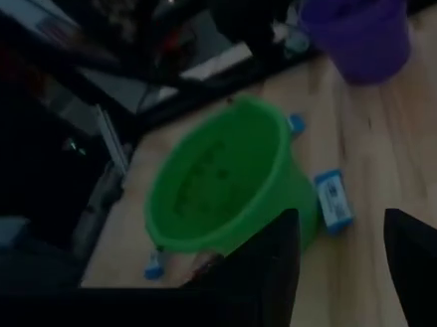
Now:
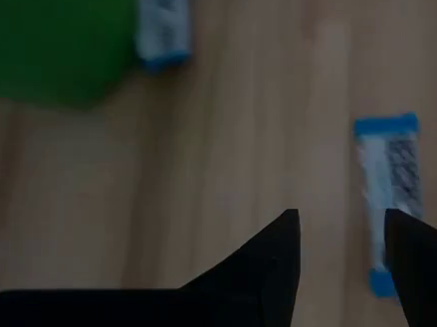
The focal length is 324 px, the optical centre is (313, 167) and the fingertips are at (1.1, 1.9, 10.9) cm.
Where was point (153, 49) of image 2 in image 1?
[332, 218]
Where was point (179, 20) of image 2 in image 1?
[342, 201]
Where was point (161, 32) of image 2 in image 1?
[334, 209]
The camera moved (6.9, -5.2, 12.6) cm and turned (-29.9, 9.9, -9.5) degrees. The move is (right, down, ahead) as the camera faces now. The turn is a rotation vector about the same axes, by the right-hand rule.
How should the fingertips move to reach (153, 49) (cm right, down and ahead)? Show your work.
In image 1: (332, 218)
Lens distortion: small
With the camera's turn undone = (332, 218) rotated by (29.9, -9.9, 9.5) degrees = (280, 41)
Disparity in x = 280 - 153 = 127 px
Pixels from centre = 280 - 313 = -33 px
Depth = (focal length * move right - pixels from centre * move ahead) / disparity = (324 * 6.9 - (-33) * 12.6) / 127 = (2235.6 - (-415.8)) / 127 = 2651.4 / 127 = 20.9 cm
Right of the camera = (x - centre x) * depth / focal length = (153 - 313) * 20.9 / 324 = -10.3 cm
Down from the camera = (y - centre y) * depth / focal length = (49 - 167) * 20.9 / 324 = -7.6 cm
From the fingertips = (right, down, depth) - fingertips = (-10.3, -7.6, 20.9) - (1.1, 1.9, 10.9) = (-11.4, -9.5, 10.0) cm
Between the fingers? no
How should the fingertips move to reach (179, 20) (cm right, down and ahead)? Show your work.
In image 1: (342, 201)
Lens distortion: small
With the camera's turn undone = (342, 201) rotated by (29.9, -9.9, 9.5) degrees = (294, 24)
Disparity in x = 294 - 179 = 115 px
Pixels from centre = 294 - 313 = -19 px
Depth = (focal length * move right - pixels from centre * move ahead) / disparity = (324 * 6.9 - (-19) * 12.6) / 115 = (2235.6 - (-239.4)) / 115 = 2475 / 115 = 21.5 cm
Right of the camera = (x - centre x) * depth / focal length = (179 - 313) * 21.5 / 324 = -8.9 cm
Down from the camera = (y - centre y) * depth / focal length = (20 - 167) * 21.5 / 324 = -9.8 cm
From the fingertips = (right, down, depth) - fingertips = (-8.9, -9.8, 21.5) - (1.1, 1.9, 10.9) = (-10.0, -11.7, 10.6) cm
Between the fingers? no
